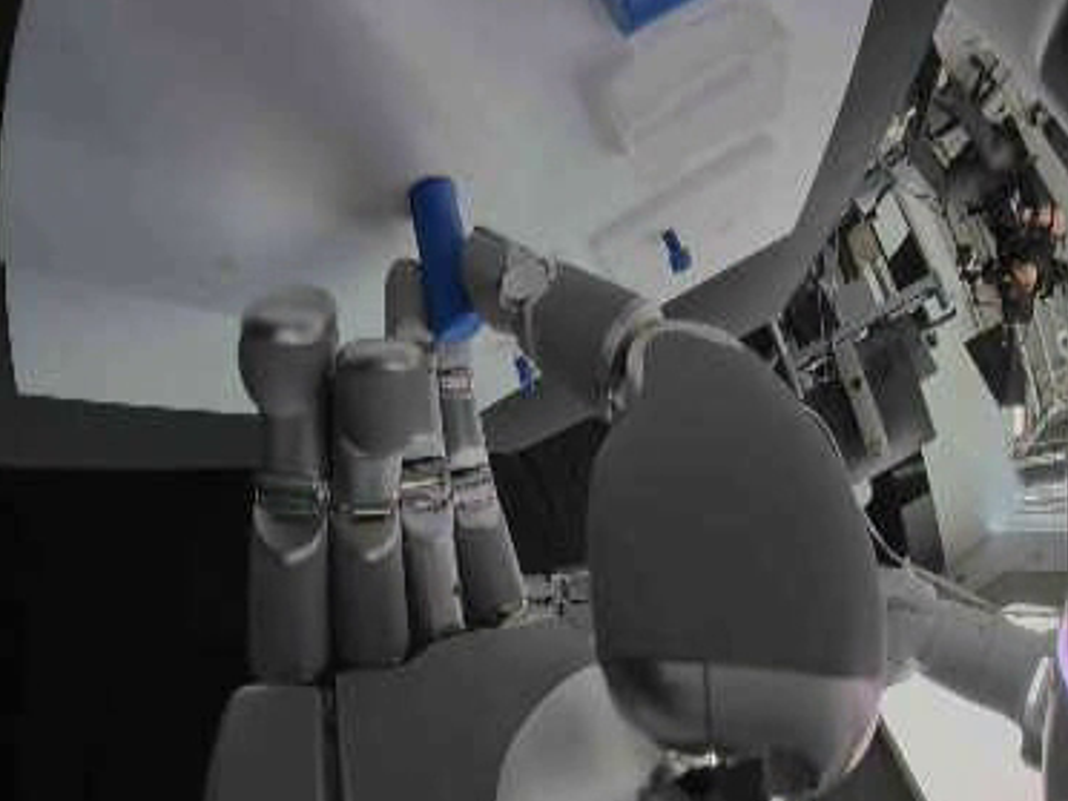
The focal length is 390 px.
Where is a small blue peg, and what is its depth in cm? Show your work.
Position in the image: (440, 254)
Endpoints: (432, 176), (455, 341)
Span in pixels = √((455 - 432)² + (341 - 176)²) = 167 px
True span ≈ 4.7 cm
Depth = focal length × true span / span in pixels = 390 × 4.7 / 167 = 11.0 cm
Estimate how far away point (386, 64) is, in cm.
8.4
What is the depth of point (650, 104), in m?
0.132
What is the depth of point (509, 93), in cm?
11.0
